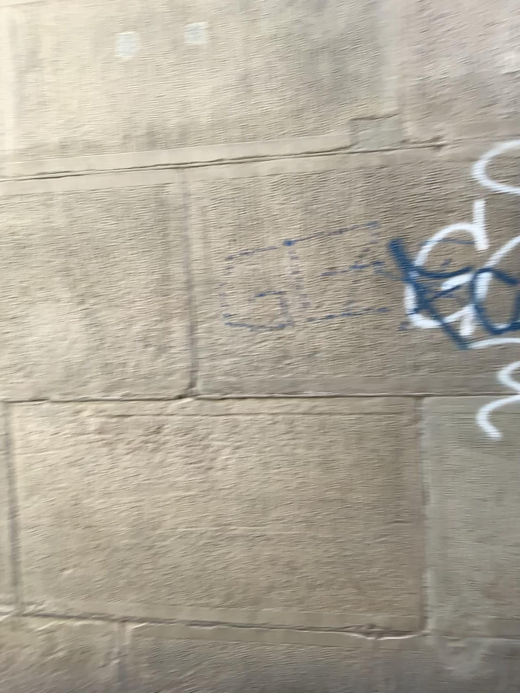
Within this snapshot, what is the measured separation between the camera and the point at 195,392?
7.46ft

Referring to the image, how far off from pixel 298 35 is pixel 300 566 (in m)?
1.99

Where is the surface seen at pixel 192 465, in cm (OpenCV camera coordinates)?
(-27, 48, 229)

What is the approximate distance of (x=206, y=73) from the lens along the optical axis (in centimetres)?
218

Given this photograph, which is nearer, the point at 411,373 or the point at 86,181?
the point at 411,373

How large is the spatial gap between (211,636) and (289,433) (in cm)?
88

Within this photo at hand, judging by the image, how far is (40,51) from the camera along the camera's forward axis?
2.29m

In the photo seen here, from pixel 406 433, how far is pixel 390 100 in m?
1.21

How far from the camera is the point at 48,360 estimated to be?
2355mm

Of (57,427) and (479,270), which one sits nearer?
(479,270)

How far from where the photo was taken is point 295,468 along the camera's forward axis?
7.26 feet

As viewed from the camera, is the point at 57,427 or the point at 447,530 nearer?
the point at 447,530

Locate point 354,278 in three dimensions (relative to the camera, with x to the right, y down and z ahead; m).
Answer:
(0.35, -0.24, 2.14)

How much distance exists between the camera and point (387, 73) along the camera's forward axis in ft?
6.80

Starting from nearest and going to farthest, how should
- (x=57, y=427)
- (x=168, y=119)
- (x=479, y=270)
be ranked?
(x=479, y=270), (x=168, y=119), (x=57, y=427)

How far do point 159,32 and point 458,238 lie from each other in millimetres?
1364

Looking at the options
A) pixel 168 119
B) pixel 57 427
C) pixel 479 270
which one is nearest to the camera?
pixel 479 270

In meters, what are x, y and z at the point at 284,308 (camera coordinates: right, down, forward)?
(0.09, -0.14, 2.19)

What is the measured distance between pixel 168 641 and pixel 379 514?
1.01 meters

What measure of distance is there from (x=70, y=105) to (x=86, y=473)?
1.47 metres

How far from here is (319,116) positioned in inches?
83.6

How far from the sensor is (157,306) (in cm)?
227

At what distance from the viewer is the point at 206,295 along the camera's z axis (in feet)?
7.34
